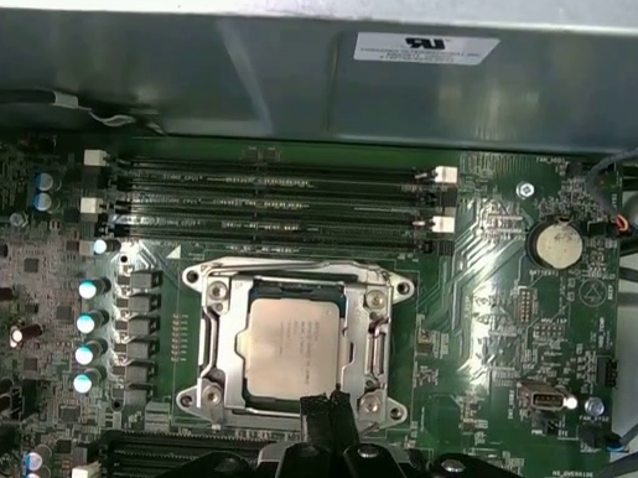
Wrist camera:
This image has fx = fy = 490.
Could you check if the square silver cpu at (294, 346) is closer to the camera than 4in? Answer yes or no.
No.

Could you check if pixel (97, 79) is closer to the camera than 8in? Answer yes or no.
Yes.

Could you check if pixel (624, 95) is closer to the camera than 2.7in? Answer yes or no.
No.

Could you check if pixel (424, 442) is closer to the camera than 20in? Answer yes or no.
Yes.

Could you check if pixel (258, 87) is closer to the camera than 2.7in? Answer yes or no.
No.

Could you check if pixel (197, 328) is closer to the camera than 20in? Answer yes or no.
Yes.

